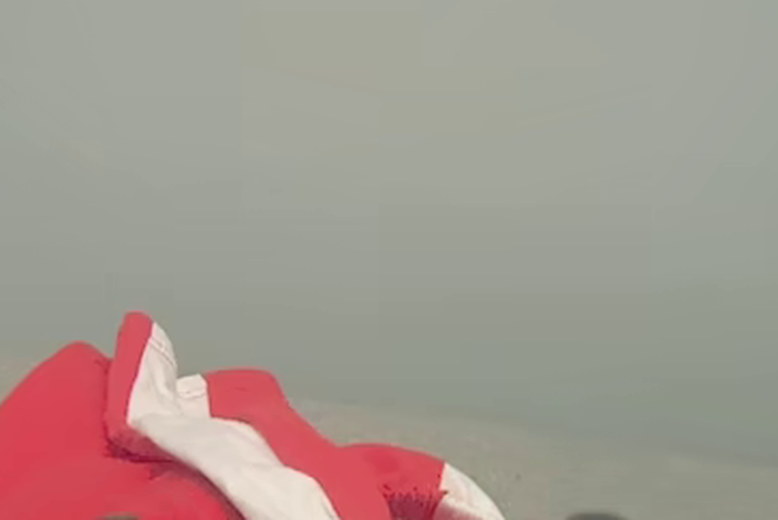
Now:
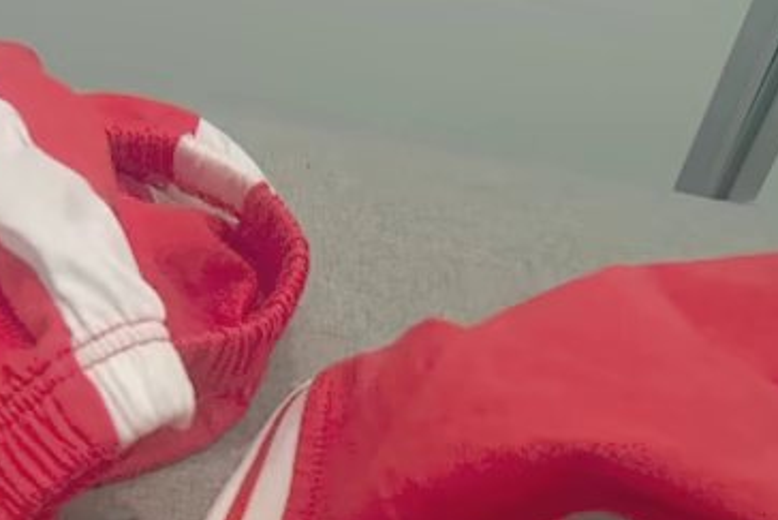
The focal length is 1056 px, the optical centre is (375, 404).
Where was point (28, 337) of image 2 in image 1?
out of view
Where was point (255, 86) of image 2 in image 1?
[436, 373]
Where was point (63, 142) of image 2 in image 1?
[355, 509]
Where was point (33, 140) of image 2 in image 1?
[333, 509]
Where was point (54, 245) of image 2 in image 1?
out of view
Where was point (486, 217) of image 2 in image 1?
out of view
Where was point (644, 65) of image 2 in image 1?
out of view
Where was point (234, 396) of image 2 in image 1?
out of view
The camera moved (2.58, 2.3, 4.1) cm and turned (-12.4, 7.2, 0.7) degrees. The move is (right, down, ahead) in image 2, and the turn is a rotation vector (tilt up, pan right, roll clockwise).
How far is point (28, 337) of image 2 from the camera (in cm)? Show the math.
Match in image 1: out of view, so can't triangulate
Depth by eye ≈ 16.7 cm
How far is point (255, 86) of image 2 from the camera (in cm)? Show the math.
Match in image 1: (436, 373)
Lens distortion: small
With the camera's turn undone = (436, 373) rotated by (12.4, -7.2, -0.7) degrees = (301, 139)
Parallax in y = 139 − 86 = 53 px
Pixels from centre = 139 − 404 = -265 px
Depth = (focal length × move down − pixels from centre × move ahead) ÷ parallax = (1056 × 2.3 − (-265) × 4.1) ÷ 53 = (2428.8 − (-1086.5)) ÷ 53 = 3515.3 ÷ 53 = 66.3 cm
